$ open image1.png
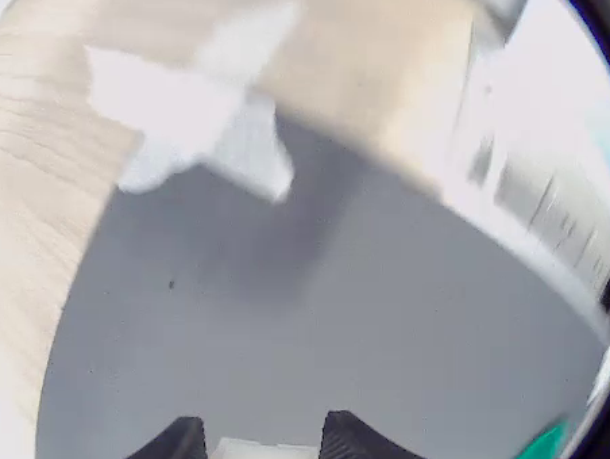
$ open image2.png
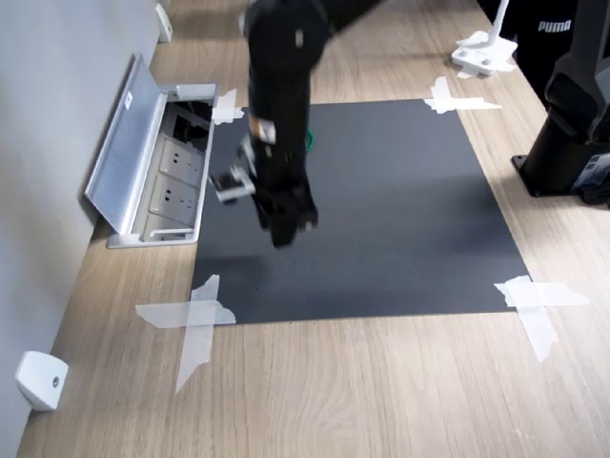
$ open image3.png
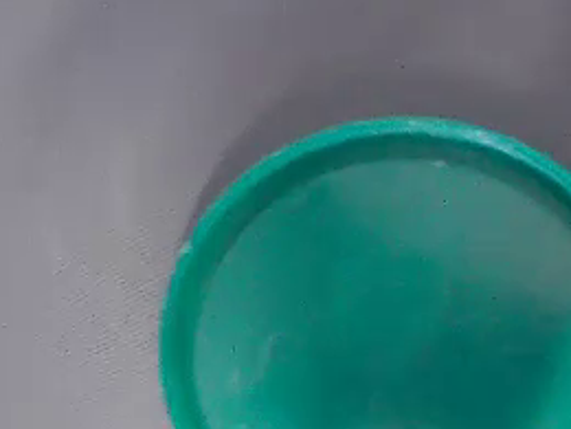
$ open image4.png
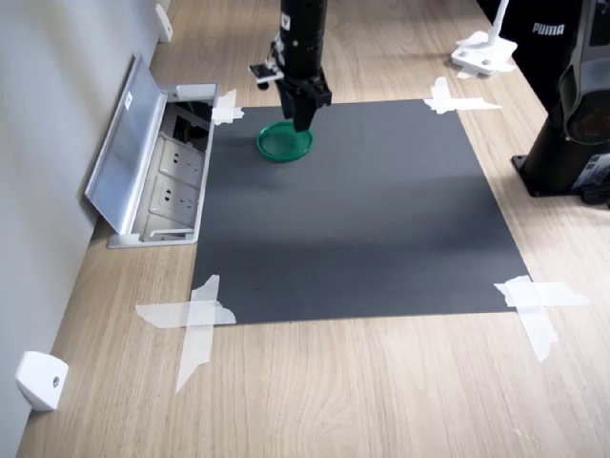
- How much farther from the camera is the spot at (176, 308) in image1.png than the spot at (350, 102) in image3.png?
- 0.033 meters
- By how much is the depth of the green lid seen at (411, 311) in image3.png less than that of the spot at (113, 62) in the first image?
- 0.047 meters
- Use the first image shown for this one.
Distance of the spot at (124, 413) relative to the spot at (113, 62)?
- Approx. 0.163 meters
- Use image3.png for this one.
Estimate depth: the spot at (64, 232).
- Approx. 0.112 meters
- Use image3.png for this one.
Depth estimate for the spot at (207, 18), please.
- Approx. 0.107 meters
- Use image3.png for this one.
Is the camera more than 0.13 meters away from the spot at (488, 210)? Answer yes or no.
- No
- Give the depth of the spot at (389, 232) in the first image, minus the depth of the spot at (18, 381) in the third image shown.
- 0.025 meters
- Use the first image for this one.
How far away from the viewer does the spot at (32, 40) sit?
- Approx. 0.148 meters
